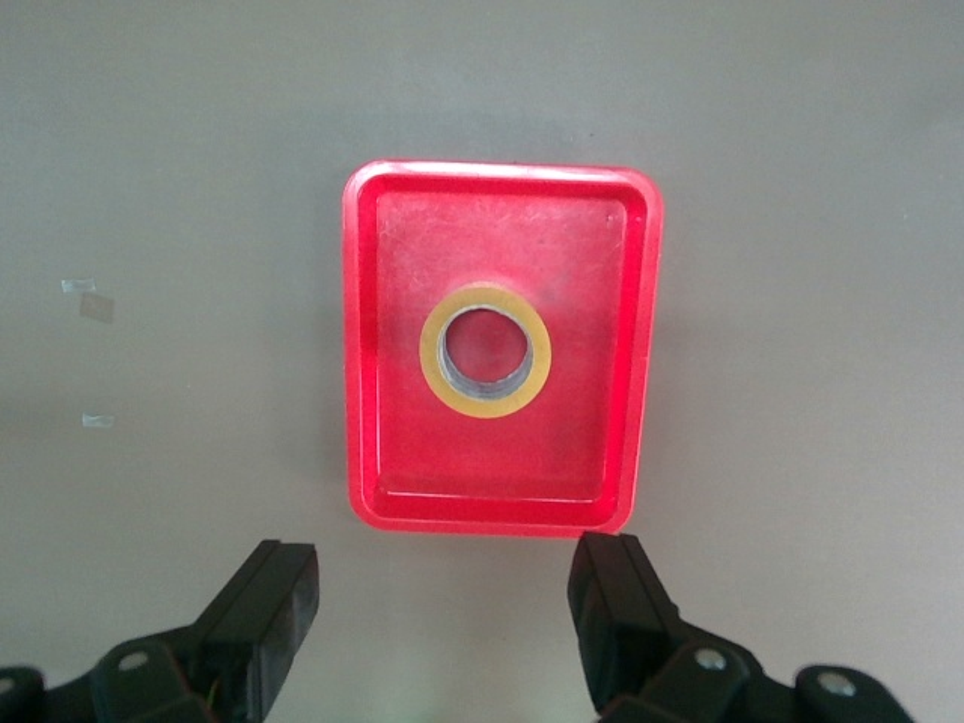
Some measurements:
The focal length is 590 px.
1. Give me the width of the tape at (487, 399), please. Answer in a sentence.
I'd say 0.108 meters.
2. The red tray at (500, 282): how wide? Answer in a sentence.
I'd put it at 0.264 meters.
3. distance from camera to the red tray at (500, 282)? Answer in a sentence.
It's 0.521 meters away.
